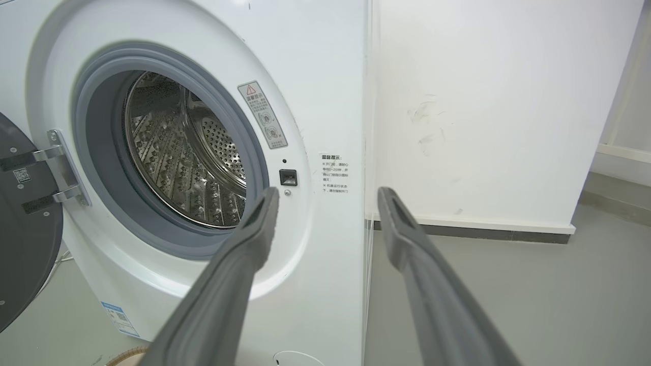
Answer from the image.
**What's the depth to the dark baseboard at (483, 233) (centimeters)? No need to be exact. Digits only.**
91

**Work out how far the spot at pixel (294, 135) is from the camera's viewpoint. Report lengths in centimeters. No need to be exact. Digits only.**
30

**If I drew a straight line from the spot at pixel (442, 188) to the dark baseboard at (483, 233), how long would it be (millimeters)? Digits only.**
232

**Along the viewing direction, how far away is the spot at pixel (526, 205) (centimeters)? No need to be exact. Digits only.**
83

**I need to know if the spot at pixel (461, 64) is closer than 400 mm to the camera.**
Nope.

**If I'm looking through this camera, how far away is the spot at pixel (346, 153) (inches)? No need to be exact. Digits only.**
11

